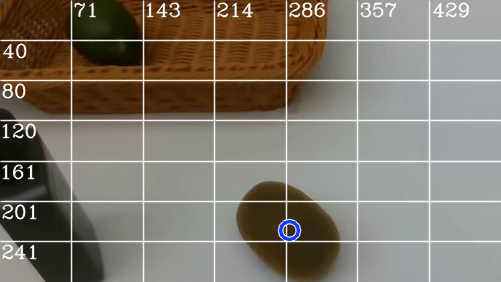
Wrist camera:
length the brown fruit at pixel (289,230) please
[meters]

0.082 meters end to end.

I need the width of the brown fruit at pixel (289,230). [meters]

It's about 0.054 meters across.

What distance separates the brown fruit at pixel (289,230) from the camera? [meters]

0.425 meters or so.

